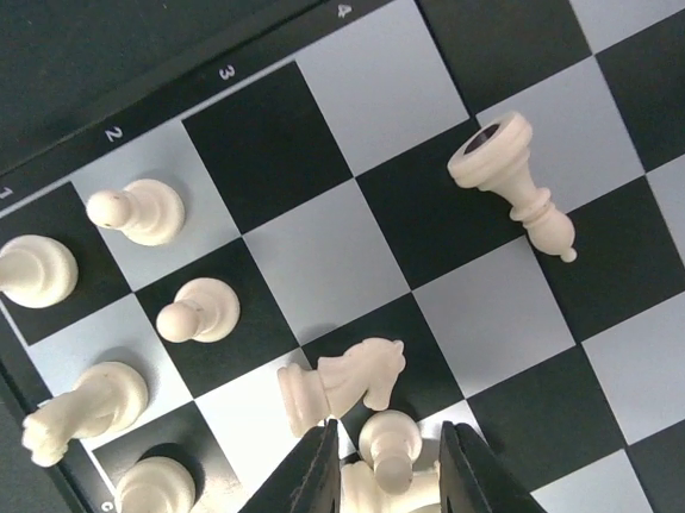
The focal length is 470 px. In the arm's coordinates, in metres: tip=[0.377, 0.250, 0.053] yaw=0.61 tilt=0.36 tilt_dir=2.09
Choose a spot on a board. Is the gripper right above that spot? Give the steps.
Board: at (604, 369)
Going straight down, the gripper lands at: (386, 415)
Error right in the picture ≈ 0.057 m
Error up in the picture ≈ 0.009 m
Picture right, in the arm's axes = (cos(yaw), sin(yaw)) = (cos(0.61), sin(0.61)) = (0.820, 0.573)
Picture up, in the arm's axes = (-sin(yaw), cos(yaw)) = (-0.573, 0.820)
Move = error right × picture right + error up × picture up = 0.057 × (0.820, 0.573) + 0.009 × (-0.573, 0.820) = (0.042, 0.040) m
New position = tip + move = (0.377, 0.250) + (0.042, 0.040) = (0.419, 0.290) m
Length of the move = √(0.042² + 0.040²) = 0.058 m
Lined up (within 0.02 m)? 0.058 ≥ 0.02, so no
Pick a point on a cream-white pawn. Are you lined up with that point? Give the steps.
Cream-white pawn: at (147, 211)
Going straight down, the gripper lands at: (386, 415)
Error right in the picture ≈ -0.054 m
Error up in the picture ≈ 0.050 m
Picture right, in the arm's axes = (cos(yaw), sin(yaw)) = (cos(0.61), sin(0.61)) = (0.820, 0.573)
Picture up, in the arm's axes = (-sin(yaw), cos(yaw)) = (-0.573, 0.820)
Move = error right × picture right + error up × picture up = -0.054 × (0.820, 0.573) + 0.050 × (-0.573, 0.820) = (-0.073, 0.010) m
New position = tip + move = (0.377, 0.250) + (-0.073, 0.010) = (0.304, 0.260) m
Length of the move = √((-0.073)² + 0.010²) = 0.074 m
Lined up (within 0.02 m)? 0.074 ≥ 0.02, so no
